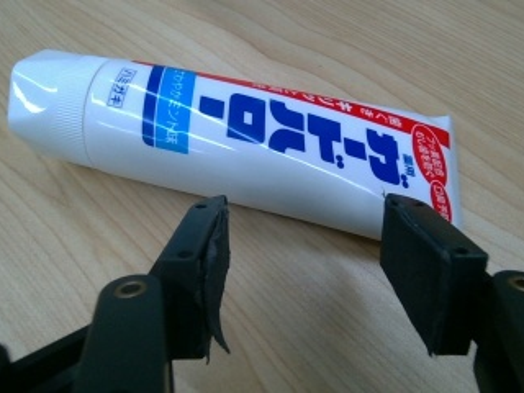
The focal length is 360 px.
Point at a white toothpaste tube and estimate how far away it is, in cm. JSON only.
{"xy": [305, 154], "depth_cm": 11.4}
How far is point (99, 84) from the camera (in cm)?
11.3
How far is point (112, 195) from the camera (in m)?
0.136
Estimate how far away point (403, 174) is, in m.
0.120
